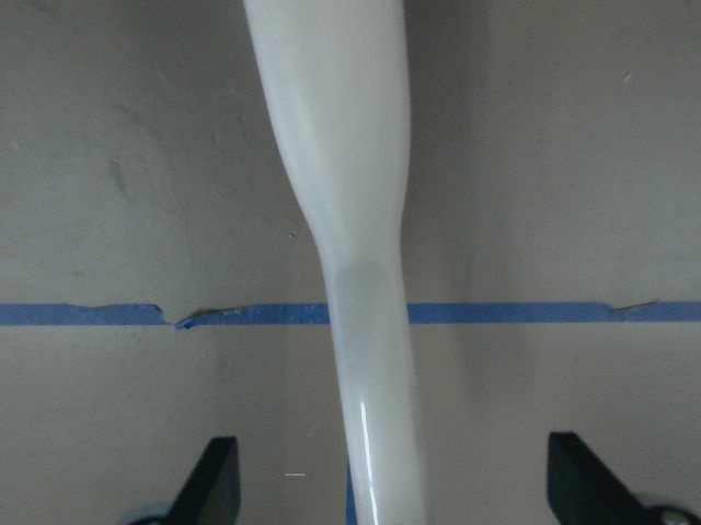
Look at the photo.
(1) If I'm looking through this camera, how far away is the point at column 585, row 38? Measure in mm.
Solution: That's 176 mm.
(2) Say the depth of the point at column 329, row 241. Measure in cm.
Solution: Around 14.6 cm.
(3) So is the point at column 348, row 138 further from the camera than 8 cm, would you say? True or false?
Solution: true
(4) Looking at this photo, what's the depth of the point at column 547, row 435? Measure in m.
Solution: Roughly 0.246 m from the viewpoint.
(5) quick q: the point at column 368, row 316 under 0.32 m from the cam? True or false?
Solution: true
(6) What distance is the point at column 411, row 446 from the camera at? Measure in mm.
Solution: I'd say 153 mm.
